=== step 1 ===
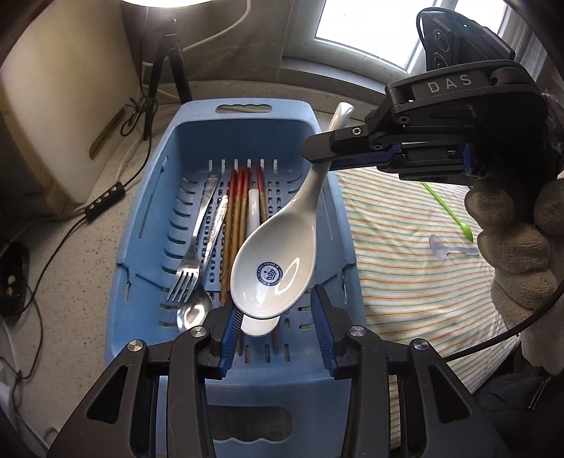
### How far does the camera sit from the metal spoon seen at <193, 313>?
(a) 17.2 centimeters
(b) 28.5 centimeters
(a) 17.2 centimeters

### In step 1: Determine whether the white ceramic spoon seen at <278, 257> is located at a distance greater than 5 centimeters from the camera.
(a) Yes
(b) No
(a) Yes

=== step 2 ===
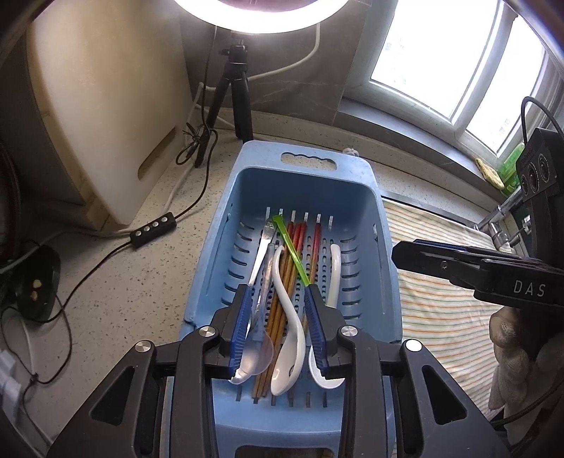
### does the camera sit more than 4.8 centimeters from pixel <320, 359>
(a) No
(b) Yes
(b) Yes

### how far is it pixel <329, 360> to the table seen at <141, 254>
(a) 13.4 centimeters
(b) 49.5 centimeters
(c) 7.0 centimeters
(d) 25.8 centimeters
(d) 25.8 centimeters

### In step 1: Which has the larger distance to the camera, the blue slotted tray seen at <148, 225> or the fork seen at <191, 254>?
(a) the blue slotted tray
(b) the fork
(b) the fork

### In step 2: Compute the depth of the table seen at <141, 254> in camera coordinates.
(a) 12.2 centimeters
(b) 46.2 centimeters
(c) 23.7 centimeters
(c) 23.7 centimeters

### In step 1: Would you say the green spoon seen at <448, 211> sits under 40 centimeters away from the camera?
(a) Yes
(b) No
(a) Yes

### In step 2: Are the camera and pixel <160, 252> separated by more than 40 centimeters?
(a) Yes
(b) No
(b) No

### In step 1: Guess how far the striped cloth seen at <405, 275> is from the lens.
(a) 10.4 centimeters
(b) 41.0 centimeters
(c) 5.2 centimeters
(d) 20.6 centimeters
(d) 20.6 centimeters

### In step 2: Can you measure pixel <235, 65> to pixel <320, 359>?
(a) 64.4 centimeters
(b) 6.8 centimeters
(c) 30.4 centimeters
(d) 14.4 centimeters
(c) 30.4 centimeters

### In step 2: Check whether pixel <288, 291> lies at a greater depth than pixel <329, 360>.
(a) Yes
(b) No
(a) Yes

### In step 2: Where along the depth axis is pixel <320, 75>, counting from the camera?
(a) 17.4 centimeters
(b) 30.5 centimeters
(b) 30.5 centimeters

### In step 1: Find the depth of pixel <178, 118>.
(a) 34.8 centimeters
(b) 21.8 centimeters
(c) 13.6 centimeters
(b) 21.8 centimeters

